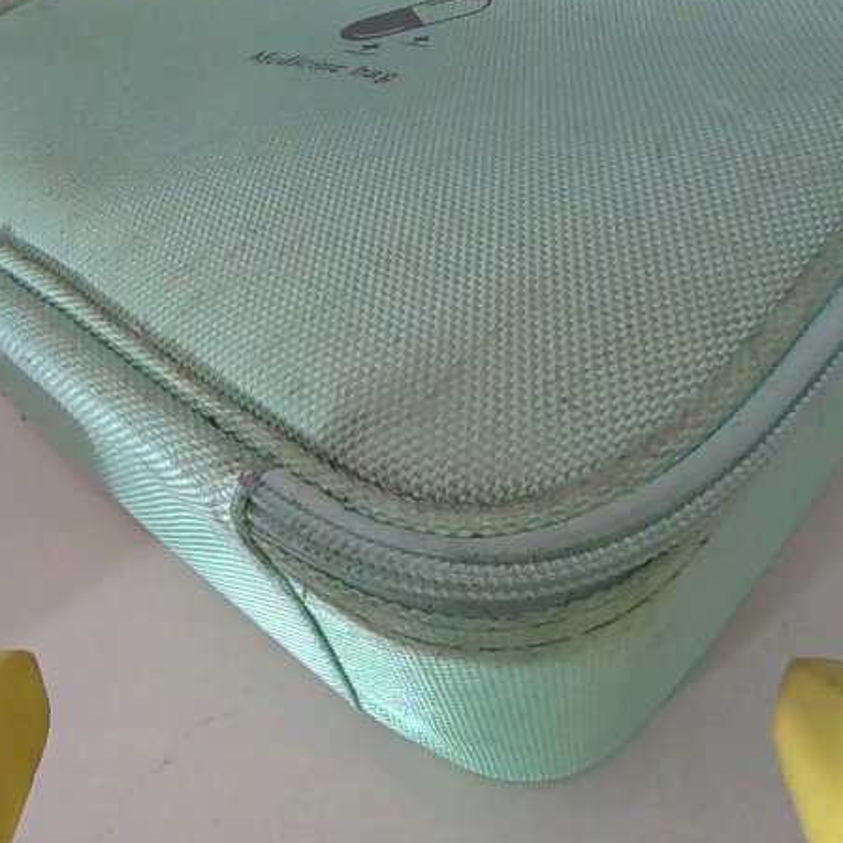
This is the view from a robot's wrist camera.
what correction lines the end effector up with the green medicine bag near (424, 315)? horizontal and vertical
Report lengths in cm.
0.2 cm to the right, then 3.8 cm up
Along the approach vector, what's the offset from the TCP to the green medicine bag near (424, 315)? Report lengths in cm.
3.5 cm
